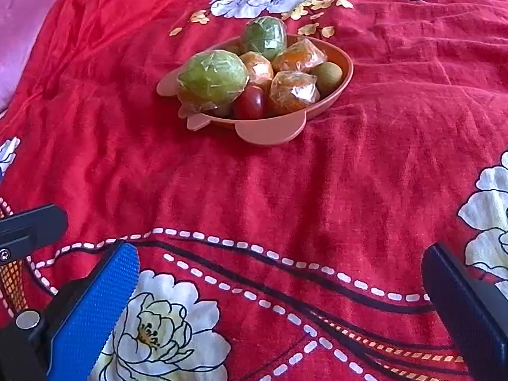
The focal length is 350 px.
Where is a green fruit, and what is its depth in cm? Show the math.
Location: (266, 34)
Edge pixels: (244, 30), (286, 43)
Size in pixels = sqrt((286 - 244)^2 + (43 - 30)^2) = 44 px
Physical size ≈ 3.9 cm
Depth = focal length * physical size / size in pixels = 350 * 3.9 / 44 = 31.0 cm
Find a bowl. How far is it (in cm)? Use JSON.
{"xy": [272, 131], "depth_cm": 22.8}
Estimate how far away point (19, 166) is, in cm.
25.2
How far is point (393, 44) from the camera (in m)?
0.306
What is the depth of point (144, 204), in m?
0.220
